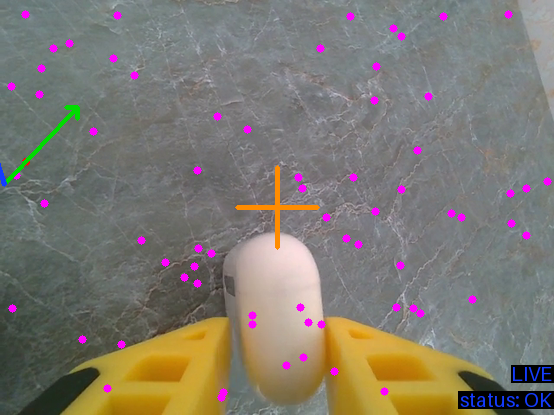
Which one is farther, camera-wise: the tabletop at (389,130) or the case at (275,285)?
tabletop
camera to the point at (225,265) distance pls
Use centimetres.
12.9
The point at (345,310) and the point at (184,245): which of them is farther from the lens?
point at (345,310)
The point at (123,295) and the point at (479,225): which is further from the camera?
point at (479,225)
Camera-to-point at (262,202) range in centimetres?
15.0
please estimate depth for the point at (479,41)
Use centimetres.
32.6
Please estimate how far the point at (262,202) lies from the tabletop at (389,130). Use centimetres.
11.1
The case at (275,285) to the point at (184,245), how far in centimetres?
5.8
